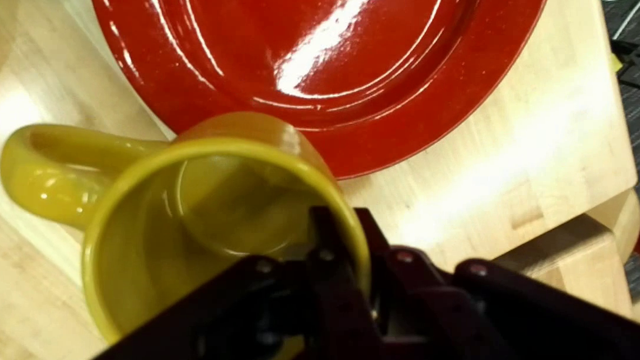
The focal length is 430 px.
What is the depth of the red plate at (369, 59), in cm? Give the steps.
True size ~ 23.0 cm
Edges: (128, 78), (501, 78)
Size in the image = 501 - 128 = 373 px
Distance = focal length * true size / size in the image = 430 * 23.0 / 373 = 26.5 cm
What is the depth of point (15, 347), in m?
0.368
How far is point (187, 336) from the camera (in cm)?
9.2
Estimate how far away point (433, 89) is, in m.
0.282
